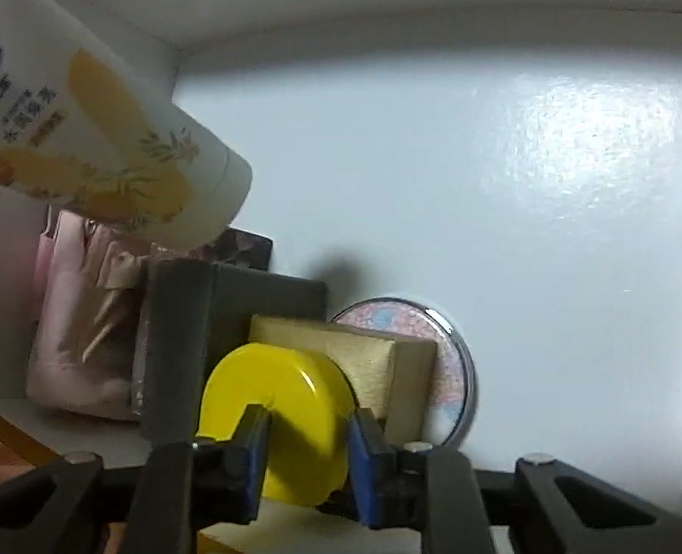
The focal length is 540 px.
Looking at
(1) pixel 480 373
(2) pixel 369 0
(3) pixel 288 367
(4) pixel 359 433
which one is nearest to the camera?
(4) pixel 359 433

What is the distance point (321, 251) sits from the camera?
0.256 meters

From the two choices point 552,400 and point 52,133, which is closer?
point 52,133

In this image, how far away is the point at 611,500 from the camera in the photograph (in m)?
0.072

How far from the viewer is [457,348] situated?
214 millimetres

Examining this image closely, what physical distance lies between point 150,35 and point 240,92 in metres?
0.070

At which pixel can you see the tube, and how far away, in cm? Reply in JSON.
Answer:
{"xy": [80, 117], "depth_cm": 12.8}

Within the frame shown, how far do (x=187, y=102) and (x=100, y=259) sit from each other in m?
0.140

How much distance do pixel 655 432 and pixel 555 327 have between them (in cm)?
5.8

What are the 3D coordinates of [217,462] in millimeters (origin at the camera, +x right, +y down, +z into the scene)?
(-22, 34, 96)

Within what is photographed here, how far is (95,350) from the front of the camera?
214 millimetres

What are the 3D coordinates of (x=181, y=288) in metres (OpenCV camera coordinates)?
(-0.056, 0.004, 0.189)

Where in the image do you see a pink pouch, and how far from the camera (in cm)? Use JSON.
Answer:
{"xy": [80, 339], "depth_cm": 21.0}

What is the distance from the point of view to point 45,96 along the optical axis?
0.383 feet

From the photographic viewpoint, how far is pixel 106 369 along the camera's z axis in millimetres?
219

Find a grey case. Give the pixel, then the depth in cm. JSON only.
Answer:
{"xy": [207, 339], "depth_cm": 18.0}

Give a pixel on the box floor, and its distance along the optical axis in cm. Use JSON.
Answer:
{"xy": [503, 147], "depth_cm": 22.0}

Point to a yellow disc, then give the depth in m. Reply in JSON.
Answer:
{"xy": [287, 413], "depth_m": 0.136}

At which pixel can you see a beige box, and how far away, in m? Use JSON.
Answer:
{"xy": [377, 362], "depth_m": 0.171}

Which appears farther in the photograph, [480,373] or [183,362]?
[480,373]

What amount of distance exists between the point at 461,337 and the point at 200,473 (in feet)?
0.491

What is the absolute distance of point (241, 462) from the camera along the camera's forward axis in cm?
9.5

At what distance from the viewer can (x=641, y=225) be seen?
0.191 metres
